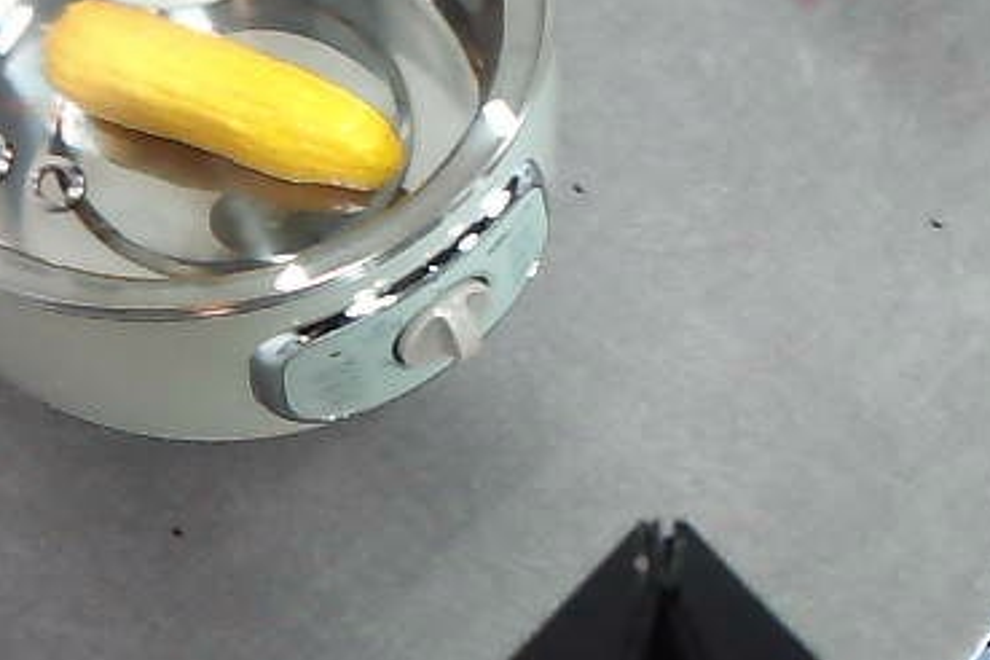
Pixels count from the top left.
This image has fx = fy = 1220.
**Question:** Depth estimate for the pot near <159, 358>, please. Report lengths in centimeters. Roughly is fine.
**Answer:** around 38 centimeters

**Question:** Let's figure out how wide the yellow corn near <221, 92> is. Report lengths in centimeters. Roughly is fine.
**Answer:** around 4 centimeters

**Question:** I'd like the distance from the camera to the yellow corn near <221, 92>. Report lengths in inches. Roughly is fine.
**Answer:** around 17 inches

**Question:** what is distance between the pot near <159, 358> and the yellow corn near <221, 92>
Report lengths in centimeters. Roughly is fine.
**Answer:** around 11 centimeters

